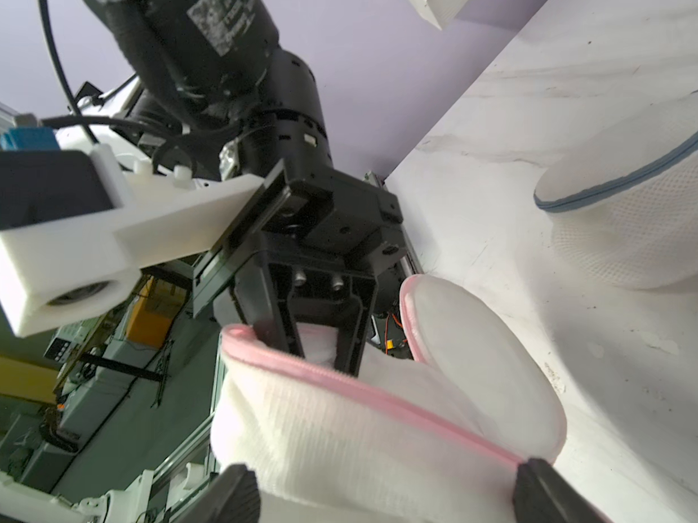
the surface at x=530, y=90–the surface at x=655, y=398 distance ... 41.7 centimetres
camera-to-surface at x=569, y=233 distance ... 32.3 centimetres
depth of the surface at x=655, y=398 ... 28.0 centimetres
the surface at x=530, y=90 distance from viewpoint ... 53.1 centimetres
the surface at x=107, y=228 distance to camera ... 12.9 centimetres
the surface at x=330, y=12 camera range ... 60.9 centimetres
